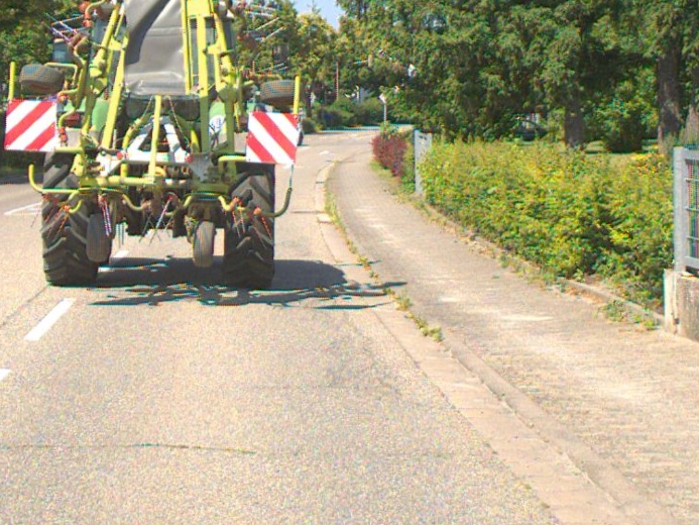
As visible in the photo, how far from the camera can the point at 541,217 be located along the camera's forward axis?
691 inches

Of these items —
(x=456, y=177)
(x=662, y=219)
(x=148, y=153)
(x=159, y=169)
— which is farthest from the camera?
(x=456, y=177)

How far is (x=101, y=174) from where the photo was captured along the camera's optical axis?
554 inches

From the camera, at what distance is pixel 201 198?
1409 cm

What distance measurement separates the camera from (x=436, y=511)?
22.7 feet

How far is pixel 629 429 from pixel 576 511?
1946 millimetres

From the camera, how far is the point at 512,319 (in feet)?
45.3

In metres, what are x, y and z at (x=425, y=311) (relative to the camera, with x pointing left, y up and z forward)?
(-0.65, -0.40, 14.43)

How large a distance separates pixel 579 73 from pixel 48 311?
29.7 m

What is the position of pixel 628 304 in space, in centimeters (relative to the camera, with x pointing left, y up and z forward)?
(-231, -32, 1383)

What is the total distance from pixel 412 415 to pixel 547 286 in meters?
6.66

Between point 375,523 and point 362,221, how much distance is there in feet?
69.6

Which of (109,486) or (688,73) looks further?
(688,73)

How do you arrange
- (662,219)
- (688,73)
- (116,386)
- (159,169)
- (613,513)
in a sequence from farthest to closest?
(688,73) > (159,169) > (662,219) > (116,386) > (613,513)

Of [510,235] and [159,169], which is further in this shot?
[510,235]

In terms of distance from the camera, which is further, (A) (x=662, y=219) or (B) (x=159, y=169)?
(B) (x=159, y=169)

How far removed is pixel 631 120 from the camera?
6472 centimetres

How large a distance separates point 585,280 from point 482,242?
5.98m

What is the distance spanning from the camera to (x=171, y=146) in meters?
14.4

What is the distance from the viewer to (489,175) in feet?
68.4

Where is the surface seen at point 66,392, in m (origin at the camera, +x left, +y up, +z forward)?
(1.72, -0.75, 9.84)

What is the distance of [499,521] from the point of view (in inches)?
264

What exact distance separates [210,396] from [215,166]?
4717mm
